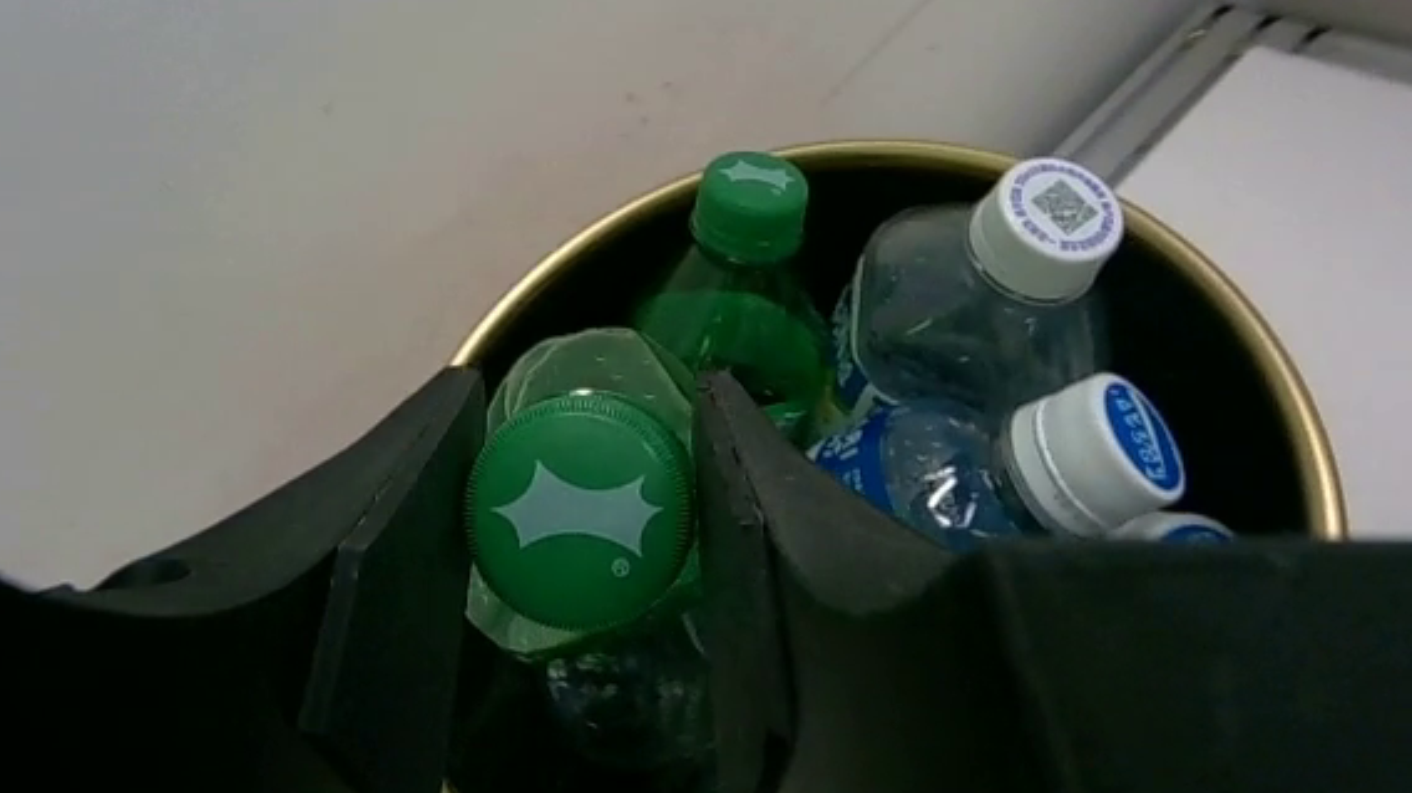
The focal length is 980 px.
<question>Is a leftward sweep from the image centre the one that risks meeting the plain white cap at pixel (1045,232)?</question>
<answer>no</answer>
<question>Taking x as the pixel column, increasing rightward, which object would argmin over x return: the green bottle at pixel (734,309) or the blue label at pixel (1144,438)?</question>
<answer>the green bottle</answer>
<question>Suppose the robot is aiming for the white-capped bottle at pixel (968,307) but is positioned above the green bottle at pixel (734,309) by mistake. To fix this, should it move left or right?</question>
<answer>right</answer>
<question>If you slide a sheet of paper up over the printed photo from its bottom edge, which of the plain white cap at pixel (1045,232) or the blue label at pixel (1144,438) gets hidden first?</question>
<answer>the blue label</answer>
